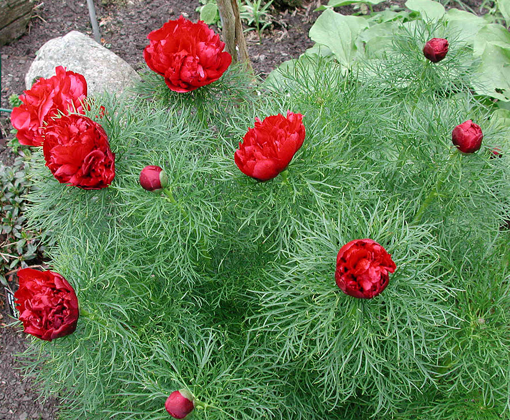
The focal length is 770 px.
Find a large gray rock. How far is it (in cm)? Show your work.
Pixel: (83, 63)
Opposite edges: (37, 54), (139, 77)
Apparent span = sqrt((139 - 37)^2 + (77 - 54)^2) = 105 px
Physical span: about 15.6 cm
Distance from the camera = focal length * physical span / apparent span = 770 * 15.6 / 105 = 114.4 cm
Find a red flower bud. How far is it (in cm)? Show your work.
Pixel: (46, 304)
Opposite edges: (26, 268), (63, 336)
Apparent span = sqrt((63 - 26)^2 + (336 - 268)^2) = 77 px
Physical span: about 6.5 cm
Distance from the camera = focal length * physical span / apparent span = 770 * 6.5 / 77 = 65.0 cm
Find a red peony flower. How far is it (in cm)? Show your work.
Pixel: (186, 55)
Opposite edges: (147, 45), (228, 66)
Apparent span = sqrt((228 - 147)^2 + (66 - 45)^2) = 84 px
Physical span: about 8.2 cm
Distance from the camera = focal length * physical span / apparent span = 770 * 8.2 / 84 = 75.2 cm
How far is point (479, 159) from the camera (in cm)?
72.1
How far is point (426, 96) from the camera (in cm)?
82.8
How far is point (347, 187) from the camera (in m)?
0.730
